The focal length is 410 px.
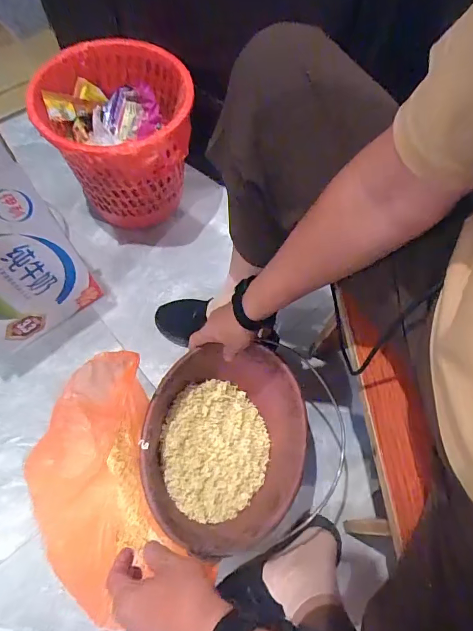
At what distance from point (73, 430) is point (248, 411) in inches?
11.83

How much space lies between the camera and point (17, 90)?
100.5 centimetres

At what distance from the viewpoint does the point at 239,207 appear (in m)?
0.48

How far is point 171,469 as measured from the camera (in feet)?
1.95

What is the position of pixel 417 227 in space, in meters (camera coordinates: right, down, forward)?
(0.147, -0.072, 0.334)

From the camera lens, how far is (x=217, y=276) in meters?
0.87

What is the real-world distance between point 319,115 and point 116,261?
1.916ft

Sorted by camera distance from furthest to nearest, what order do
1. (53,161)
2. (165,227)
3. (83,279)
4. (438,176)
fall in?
1. (53,161)
2. (165,227)
3. (83,279)
4. (438,176)

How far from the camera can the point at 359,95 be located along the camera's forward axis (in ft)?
1.27

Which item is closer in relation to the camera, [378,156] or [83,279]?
[378,156]

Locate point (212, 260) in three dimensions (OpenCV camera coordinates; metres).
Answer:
(-0.053, -0.119, 0.888)

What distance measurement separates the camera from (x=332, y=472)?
2.288 feet

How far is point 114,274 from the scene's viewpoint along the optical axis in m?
0.86

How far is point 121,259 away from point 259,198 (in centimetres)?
50.3

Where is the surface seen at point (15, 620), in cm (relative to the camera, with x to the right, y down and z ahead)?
(-33.1, 45.6, 61.5)

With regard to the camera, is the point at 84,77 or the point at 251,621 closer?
the point at 251,621

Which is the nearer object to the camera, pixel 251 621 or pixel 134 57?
pixel 251 621

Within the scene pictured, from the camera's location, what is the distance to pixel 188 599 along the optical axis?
310 millimetres

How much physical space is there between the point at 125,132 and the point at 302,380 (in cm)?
56.7

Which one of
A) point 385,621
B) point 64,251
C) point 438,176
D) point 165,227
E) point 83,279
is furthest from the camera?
point 165,227

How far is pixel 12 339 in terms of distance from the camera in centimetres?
75.9

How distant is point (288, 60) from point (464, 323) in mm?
287

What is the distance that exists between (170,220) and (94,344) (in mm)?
327
